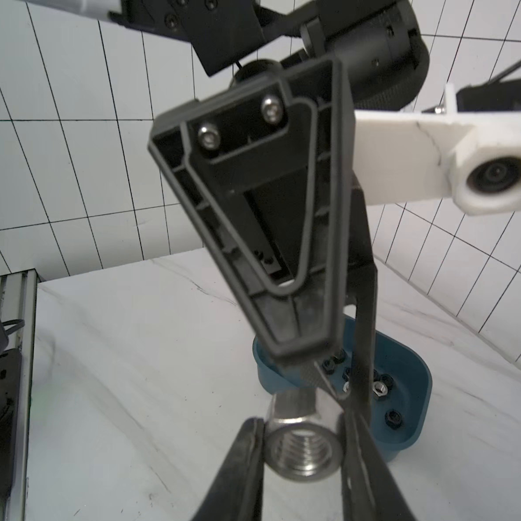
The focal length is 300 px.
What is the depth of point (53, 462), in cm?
33.9
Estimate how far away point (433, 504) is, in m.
0.353
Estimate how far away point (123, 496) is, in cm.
32.2
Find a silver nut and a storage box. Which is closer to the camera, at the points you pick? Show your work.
Silver nut: at (305, 449), depth: about 9.1 cm
Storage box: at (410, 378), depth: about 46.9 cm
Depths: 9.1 < 46.9
Closer: silver nut
